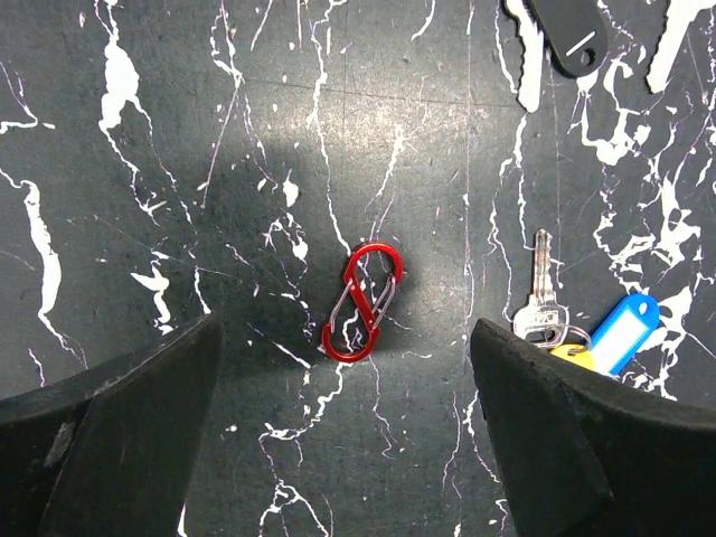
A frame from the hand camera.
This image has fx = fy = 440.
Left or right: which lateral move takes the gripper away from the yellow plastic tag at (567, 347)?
left
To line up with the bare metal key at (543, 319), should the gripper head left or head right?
right
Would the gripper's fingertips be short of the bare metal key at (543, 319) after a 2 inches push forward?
no
